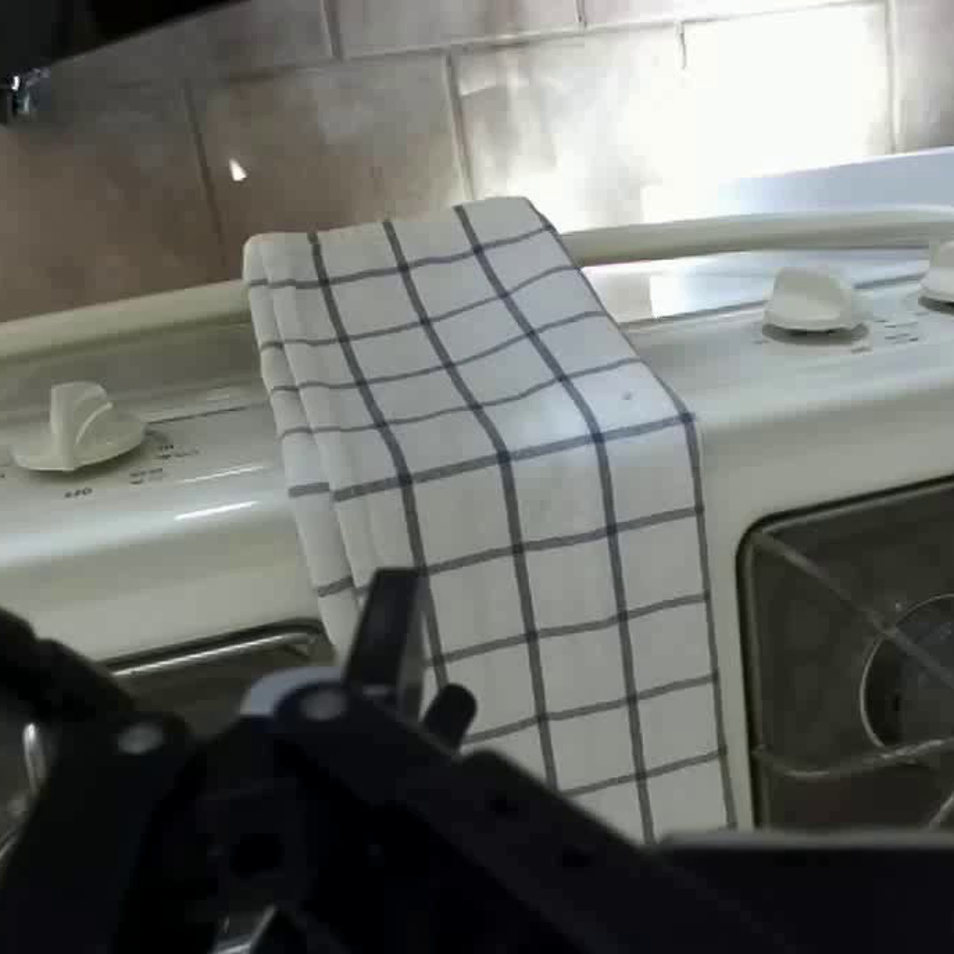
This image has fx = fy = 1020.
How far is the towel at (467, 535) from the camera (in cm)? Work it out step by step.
True size: about 15.8 cm
Edges: (308, 566), (701, 491)
Size in the image = sqrt((701 - 308)^2 + (566 - 491)^2) = 400 px
Distance = focal length * true size / size in the image = 1020 * 15.8 / 400 = 40.3 cm
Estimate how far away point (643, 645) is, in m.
0.423
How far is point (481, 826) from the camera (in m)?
0.089
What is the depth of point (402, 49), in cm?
118.5
